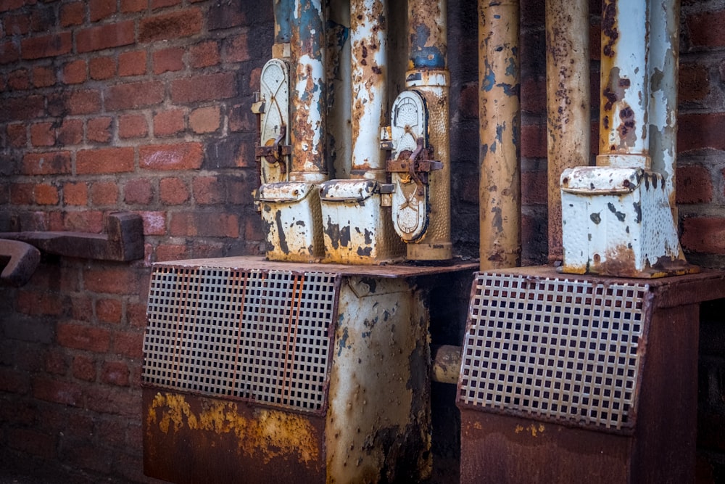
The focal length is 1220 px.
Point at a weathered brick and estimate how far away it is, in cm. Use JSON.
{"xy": [204, 88], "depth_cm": 350.2}
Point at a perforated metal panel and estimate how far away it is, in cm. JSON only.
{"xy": [241, 334], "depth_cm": 274.0}
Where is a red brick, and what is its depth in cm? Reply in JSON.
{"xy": [204, 225], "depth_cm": 351.7}
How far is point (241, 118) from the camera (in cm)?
342.4
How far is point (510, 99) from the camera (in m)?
2.795
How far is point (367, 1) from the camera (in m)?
2.873
